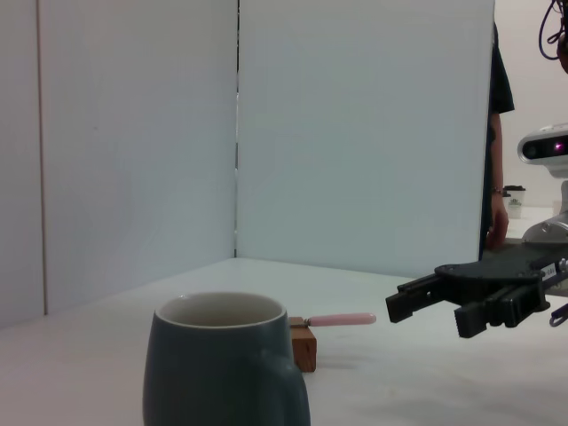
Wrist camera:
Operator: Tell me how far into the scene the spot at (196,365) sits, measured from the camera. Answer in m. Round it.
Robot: 0.29 metres.
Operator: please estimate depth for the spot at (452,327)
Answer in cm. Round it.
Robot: 63 centimetres.
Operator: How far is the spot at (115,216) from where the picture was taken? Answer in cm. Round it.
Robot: 72 centimetres.
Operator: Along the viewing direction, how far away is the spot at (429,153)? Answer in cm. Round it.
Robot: 85 centimetres.
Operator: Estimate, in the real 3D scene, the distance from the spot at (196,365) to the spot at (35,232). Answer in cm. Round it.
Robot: 40 centimetres.
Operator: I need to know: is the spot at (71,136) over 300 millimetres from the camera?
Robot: Yep.
